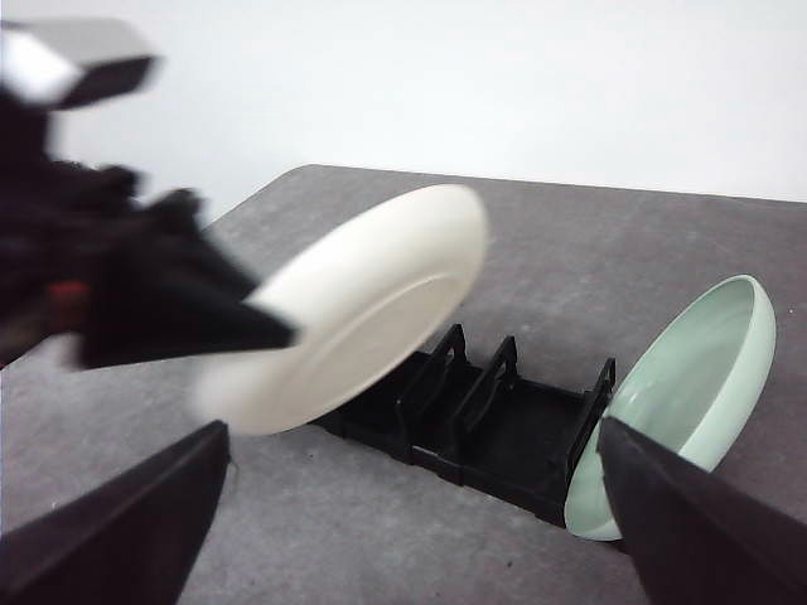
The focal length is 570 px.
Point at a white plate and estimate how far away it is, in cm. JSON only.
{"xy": [368, 293], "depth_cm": 29.7}
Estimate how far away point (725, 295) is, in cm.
38.5
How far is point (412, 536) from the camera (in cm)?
45.2
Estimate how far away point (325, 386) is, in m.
0.342
